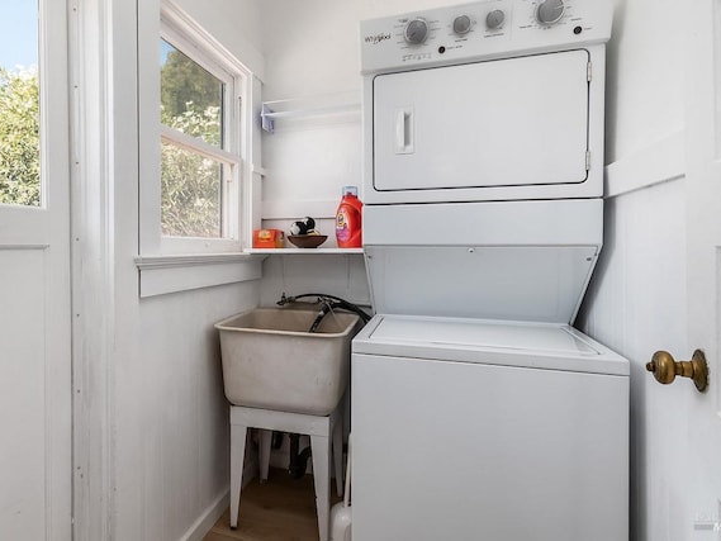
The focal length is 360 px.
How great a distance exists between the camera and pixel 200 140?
1705 millimetres

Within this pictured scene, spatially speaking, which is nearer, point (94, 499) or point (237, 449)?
point (94, 499)

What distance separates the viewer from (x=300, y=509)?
6.09 ft

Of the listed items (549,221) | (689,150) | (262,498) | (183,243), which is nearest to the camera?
(689,150)

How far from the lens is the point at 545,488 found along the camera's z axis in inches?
43.1

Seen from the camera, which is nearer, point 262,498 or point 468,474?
point 468,474

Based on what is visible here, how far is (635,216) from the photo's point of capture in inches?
44.1

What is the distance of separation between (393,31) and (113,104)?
1039 millimetres

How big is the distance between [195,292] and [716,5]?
5.76 ft

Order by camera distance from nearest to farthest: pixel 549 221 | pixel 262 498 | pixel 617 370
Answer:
1. pixel 617 370
2. pixel 549 221
3. pixel 262 498

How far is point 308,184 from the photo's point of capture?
2173mm

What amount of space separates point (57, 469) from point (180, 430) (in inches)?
18.0

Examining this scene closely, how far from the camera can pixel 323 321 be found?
2045mm

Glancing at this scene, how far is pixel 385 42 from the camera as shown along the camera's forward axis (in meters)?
1.38

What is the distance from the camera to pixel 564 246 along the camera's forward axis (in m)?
1.31

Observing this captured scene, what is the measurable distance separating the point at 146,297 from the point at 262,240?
29.9 inches

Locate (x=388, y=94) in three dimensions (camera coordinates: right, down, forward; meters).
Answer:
(0.11, -0.69, 1.41)

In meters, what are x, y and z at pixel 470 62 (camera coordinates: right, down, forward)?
(0.40, -0.77, 1.34)

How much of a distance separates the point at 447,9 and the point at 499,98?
1.24ft

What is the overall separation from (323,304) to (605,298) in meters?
1.29

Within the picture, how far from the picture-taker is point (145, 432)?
1.32m

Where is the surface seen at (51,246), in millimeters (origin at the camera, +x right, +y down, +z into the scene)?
(-968, -75, 1075)
